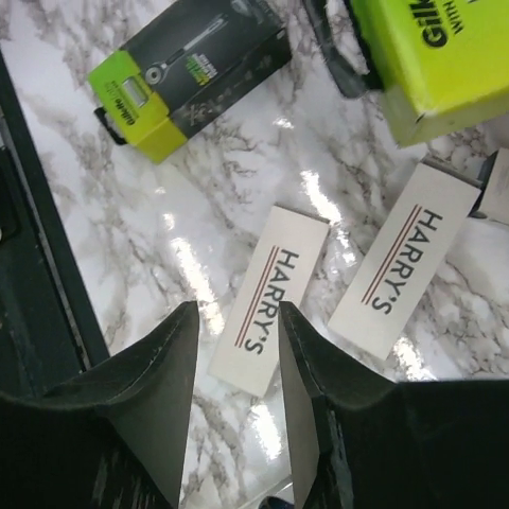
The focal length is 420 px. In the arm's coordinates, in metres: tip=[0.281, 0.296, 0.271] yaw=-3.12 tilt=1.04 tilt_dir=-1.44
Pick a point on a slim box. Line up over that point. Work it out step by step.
Slim box: at (193, 63)
Going straight down, the gripper lands at: (297, 318)
Offset right in the picture ~ -0.086 m
Offset up in the picture ~ 0.241 m
Picture right, in the arm's axes = (cos(yaw), sin(yaw)) = (cos(-3.12), sin(-3.12)) = (-1.000, -0.022)
Picture up, in the arm's axes = (-sin(yaw), cos(yaw)) = (0.022, -1.000)
Move = offset right * picture right + offset up * picture up = -0.086 * (-1.000, -0.022) + 0.241 * (0.022, -1.000) = (0.091, -0.239) m
Target = tip + move = (0.281, 0.296) + (0.091, -0.239) = (0.372, 0.057) m
Length of the move = sqrt(0.091**2 + (-0.239)**2) = 0.256 m
Lined up before the move (within 0.02 m)? 0.256 >= 0.02, so no
